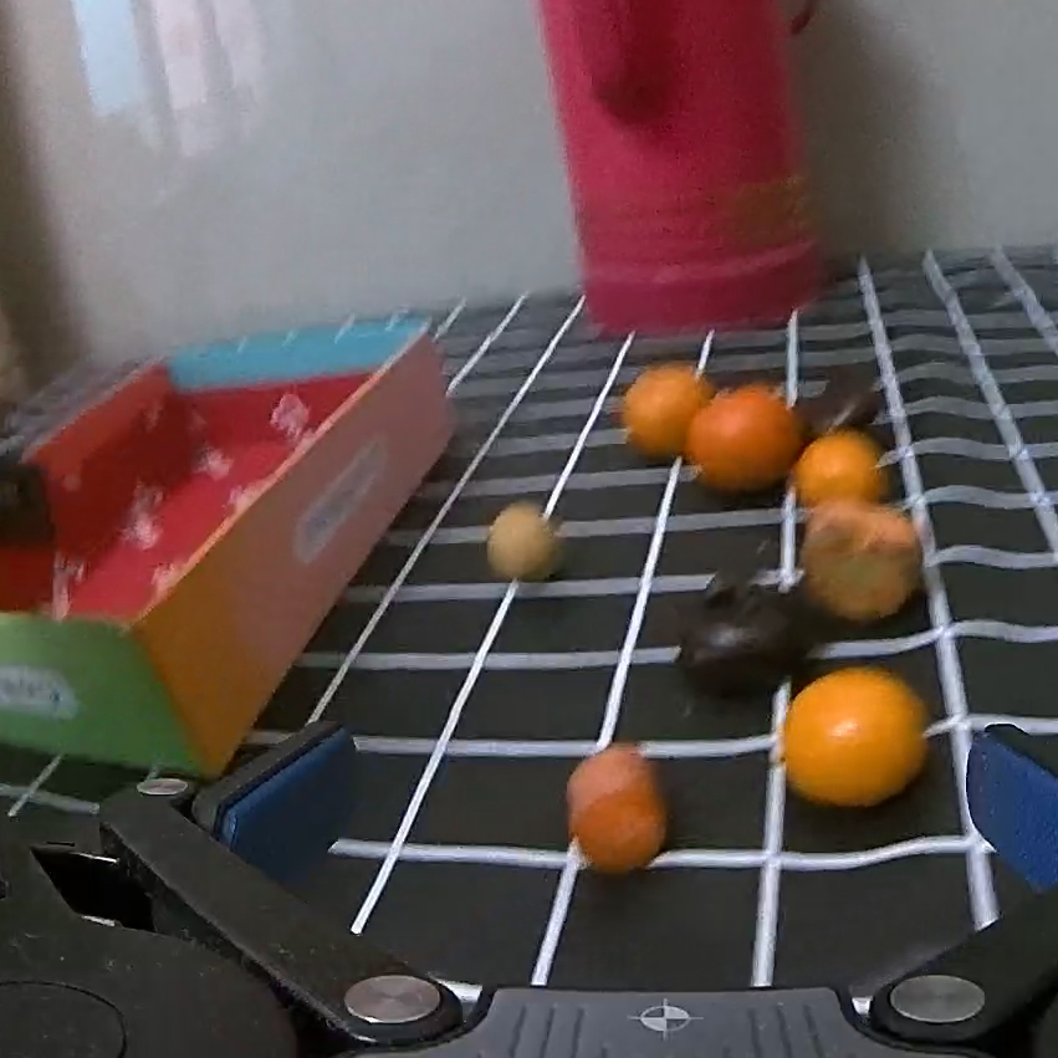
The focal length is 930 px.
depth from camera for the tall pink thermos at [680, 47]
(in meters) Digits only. 0.436
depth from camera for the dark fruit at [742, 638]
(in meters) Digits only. 0.243
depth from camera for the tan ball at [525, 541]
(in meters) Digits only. 0.302
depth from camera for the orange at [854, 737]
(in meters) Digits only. 0.193
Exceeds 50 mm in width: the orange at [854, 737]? no
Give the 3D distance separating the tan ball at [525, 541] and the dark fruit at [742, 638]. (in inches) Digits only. 3.6
